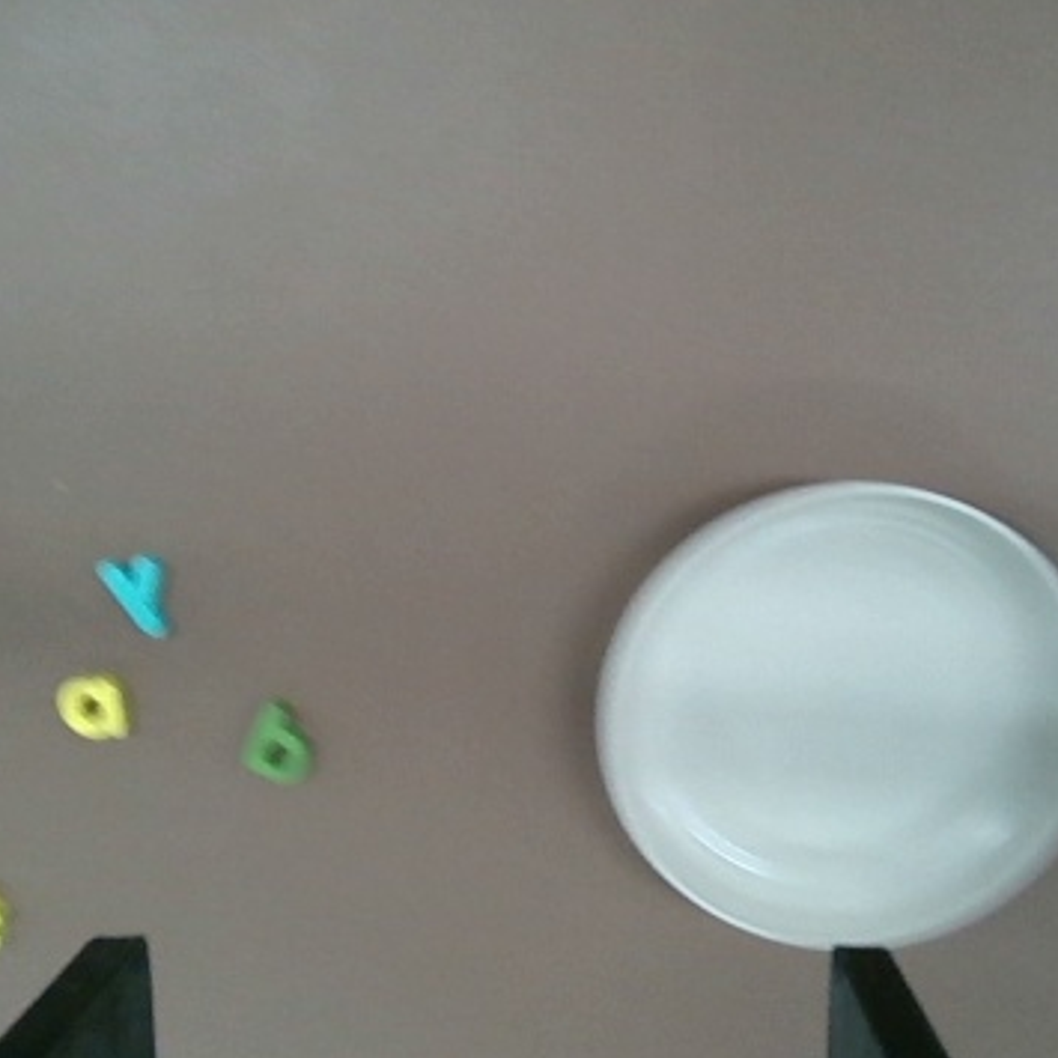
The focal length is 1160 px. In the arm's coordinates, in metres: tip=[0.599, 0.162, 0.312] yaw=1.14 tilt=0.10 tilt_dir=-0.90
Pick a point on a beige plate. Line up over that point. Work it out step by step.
Beige plate: at (853, 713)
Going straight down, the gripper lands at: (578, 536)
Error right in the image ≈ 0.114 m
Error up in the image ≈ -0.075 m
Image right, in the arm's axes = (cos(yaw), sin(yaw)) = (cos(1.14), sin(1.14)) = (0.418, 0.909)
Image up, in the arm's axes = (-sin(yaw), cos(yaw)) = (-0.909, 0.418)
Move = error right × image right + error up × image up = 0.114 × (0.418, 0.909) + (-0.075) × (-0.909, 0.418) = (0.116, 0.072) m
Goal = tip + move = (0.599, 0.162) + (0.116, 0.072) = (0.715, 0.234) m
Length of the move = √(0.116² + 0.072²) = 0.137 m
Lined up already (within 0.02 m)? 0.137 ≥ 0.02, so no
